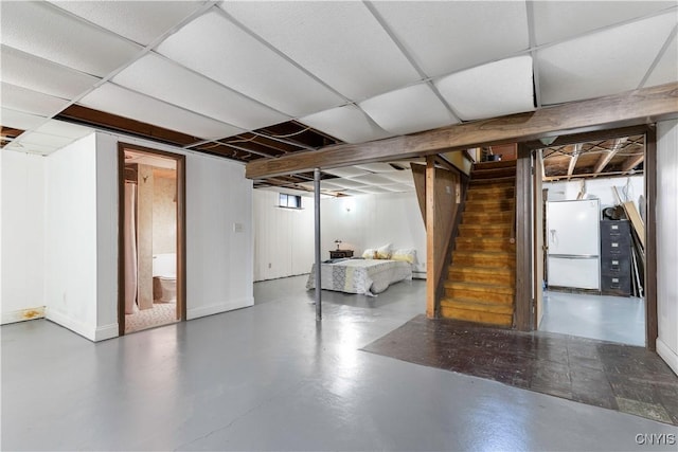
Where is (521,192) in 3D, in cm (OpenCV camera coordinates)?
(229, -42, 395)

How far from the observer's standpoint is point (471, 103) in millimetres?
2748

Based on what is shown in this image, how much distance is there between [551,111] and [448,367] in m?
2.50

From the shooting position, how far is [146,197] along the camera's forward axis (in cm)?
503

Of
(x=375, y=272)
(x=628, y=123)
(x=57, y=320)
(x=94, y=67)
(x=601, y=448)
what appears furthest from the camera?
(x=375, y=272)

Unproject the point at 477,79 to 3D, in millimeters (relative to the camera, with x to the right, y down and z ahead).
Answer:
(1036, -1096, 2365)

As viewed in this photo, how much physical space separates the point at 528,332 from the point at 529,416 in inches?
78.9

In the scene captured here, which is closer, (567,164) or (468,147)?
(468,147)

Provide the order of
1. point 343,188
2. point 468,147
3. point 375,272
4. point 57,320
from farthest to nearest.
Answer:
point 343,188, point 375,272, point 57,320, point 468,147

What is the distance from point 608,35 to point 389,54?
49.7 inches

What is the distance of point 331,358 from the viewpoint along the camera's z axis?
304cm

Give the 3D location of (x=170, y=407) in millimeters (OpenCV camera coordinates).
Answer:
(-1178, 1263, 2199)

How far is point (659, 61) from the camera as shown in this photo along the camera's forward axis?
2104mm

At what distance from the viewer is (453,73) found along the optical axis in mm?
2318

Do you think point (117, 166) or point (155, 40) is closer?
point (155, 40)

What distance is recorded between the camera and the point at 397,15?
1.70 m

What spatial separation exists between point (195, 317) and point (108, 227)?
5.43ft

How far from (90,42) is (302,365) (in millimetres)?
2816

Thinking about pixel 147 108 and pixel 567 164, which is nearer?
pixel 147 108

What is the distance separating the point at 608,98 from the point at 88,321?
571 centimetres

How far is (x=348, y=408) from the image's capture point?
2.17m

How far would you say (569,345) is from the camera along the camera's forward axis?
3330mm

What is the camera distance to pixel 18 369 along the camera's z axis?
9.18 feet
